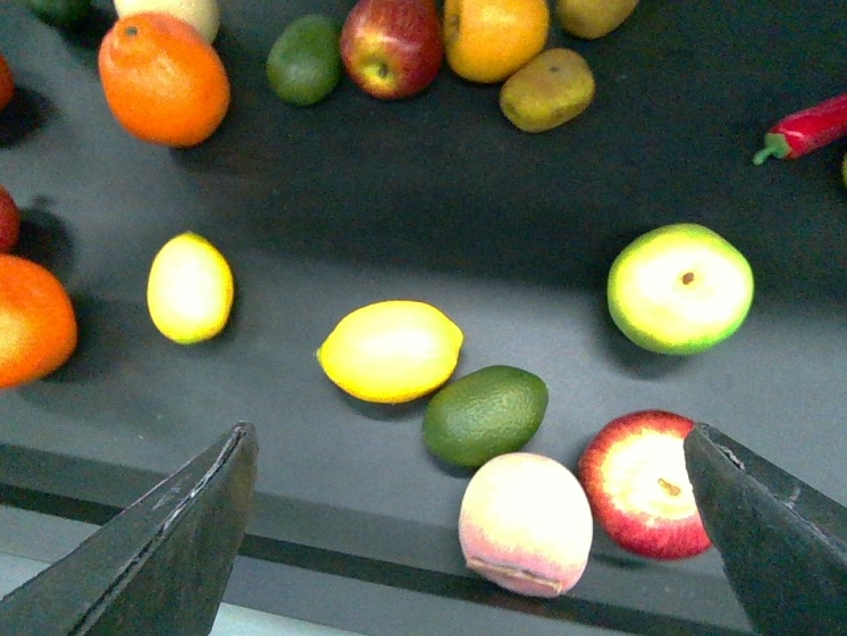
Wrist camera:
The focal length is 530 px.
If the arm carries something sideways from the green-and-white apple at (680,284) to the lemon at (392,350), which direction does it move across the picture, left or right? -> left
Pushing the green-and-white apple leftward: does that bring it nearer the image centre? -> yes
